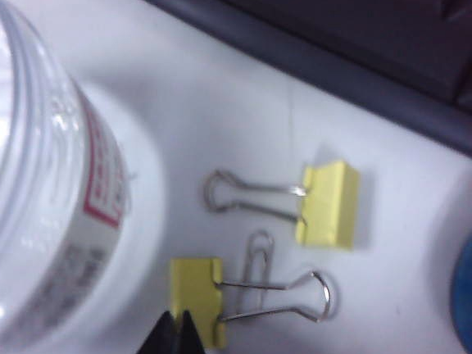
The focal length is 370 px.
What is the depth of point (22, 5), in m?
0.149
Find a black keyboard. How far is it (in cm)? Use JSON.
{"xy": [383, 43], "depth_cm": 11.4}
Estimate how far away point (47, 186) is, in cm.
7.2
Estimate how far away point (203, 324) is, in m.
0.111
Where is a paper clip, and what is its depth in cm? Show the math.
Pixel: (325, 223)
Opposite edges: (204, 191), (356, 206)
Apparent span = sqrt((356 - 204)^2 + (206 - 191)^2) = 153 px
Actual span ≈ 4.8 cm
Depth = focal length * actual span / apparent span = 370 * 4.8 / 153 = 11.6 cm
